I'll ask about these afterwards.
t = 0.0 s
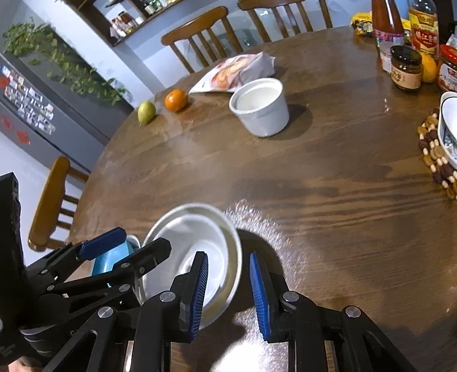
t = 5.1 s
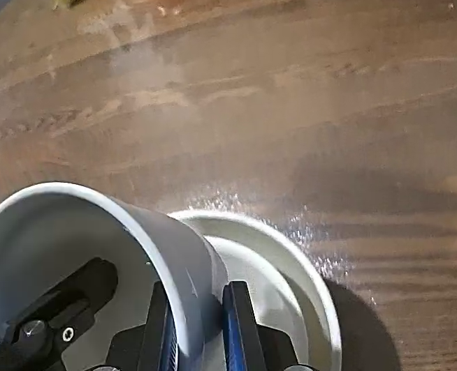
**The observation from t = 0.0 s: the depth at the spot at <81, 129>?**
approximately 43.1 inches

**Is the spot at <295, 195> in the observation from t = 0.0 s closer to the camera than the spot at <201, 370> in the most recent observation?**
no

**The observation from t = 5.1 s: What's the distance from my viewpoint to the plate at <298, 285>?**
approximately 6.9 inches

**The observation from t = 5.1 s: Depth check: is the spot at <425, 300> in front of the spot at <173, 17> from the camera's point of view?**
yes

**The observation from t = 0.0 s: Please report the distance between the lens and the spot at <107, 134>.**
approximately 50.2 inches

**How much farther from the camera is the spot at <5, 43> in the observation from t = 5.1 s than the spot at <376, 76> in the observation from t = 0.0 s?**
11.2 inches

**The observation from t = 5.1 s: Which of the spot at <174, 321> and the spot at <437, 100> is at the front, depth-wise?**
the spot at <174, 321>

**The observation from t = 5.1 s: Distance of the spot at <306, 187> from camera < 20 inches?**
yes

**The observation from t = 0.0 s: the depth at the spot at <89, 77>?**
approximately 42.4 inches

